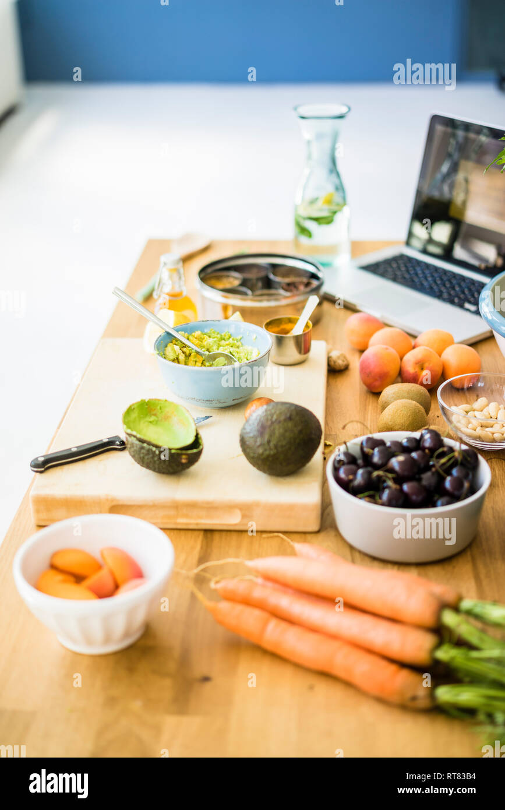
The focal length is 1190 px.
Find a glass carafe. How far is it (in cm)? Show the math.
Location: (322, 188)
Edge pixels: (320, 104), (324, 263)
Size in pixels = sqrt((324 - 320)^2 + (263 - 104)^2) = 159 px
Physical size: about 22.5 cm
Distance = focal length * physical size / size in pixels = 1190 * 22.5 / 159 = 168.4 cm
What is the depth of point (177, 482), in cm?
114.9
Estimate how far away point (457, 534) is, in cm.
106.6
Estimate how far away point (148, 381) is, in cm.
133.9
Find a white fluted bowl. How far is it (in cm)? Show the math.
Location: (96, 613)
Edge pixels: (27, 605), (172, 553)
Size in pixels = sqrt((172 - 27)^2 + (605 - 553)^2) = 154 px
Physical size: about 12.9 cm
Distance = focal length * physical size / size in pixels = 1190 * 12.9 / 154 = 99.7 cm
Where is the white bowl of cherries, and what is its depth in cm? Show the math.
Location: (407, 495)
Edge pixels: (329, 487), (483, 502)
Size in pixels = sqrt((483 - 329)^2 + (502 - 487)^2) = 155 px
Physical size: about 13.9 cm
Distance = focal length * physical size / size in pixels = 1190 * 13.9 / 155 = 106.7 cm
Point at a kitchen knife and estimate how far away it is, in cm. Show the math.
Location: (85, 450)
Edge pixels: (30, 467), (211, 416)
Size in pixels = sqrt((211 - 30)^2 + (467 - 416)^2) = 188 px
Physical size: about 18.7 cm
Distance = focal length * physical size / size in pixels = 1190 * 18.7 / 188 = 118.4 cm
